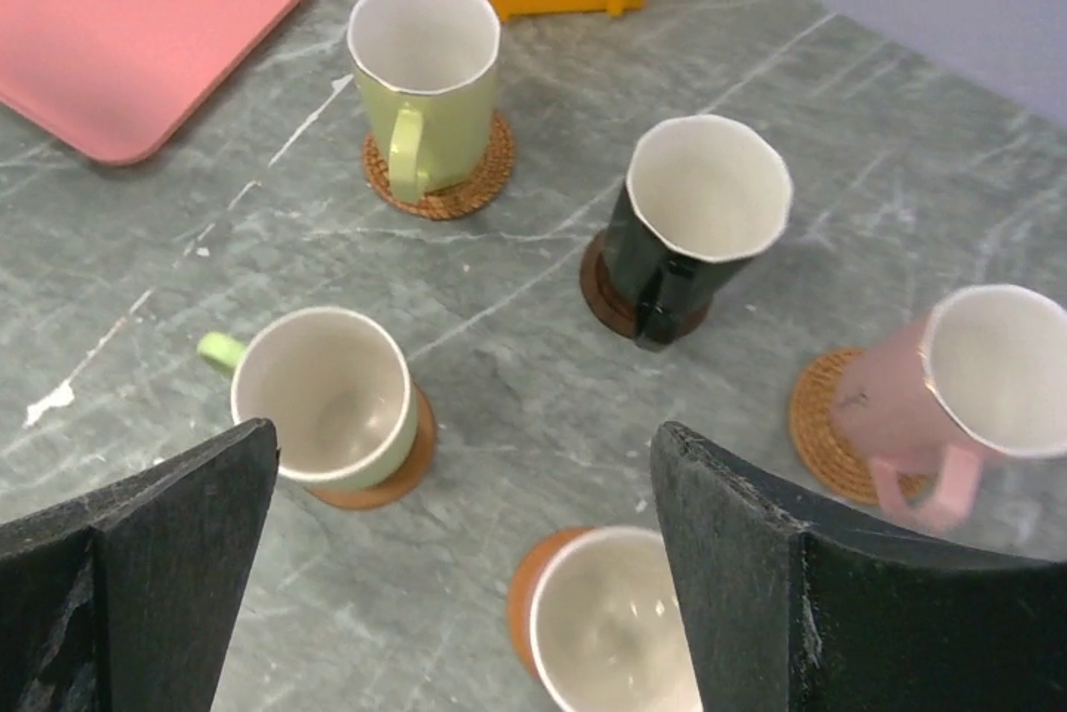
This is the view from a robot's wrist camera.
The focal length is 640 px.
> The glossy black mug at (700, 215), length end to end?
0.110 meters
> open gripper how much for the glossy black mug at (700, 215)?
0.074 meters
> I need to know which of the woven orange disc at (827, 453) and the pale pink mug at (975, 392) is farther from the camera.
the woven orange disc
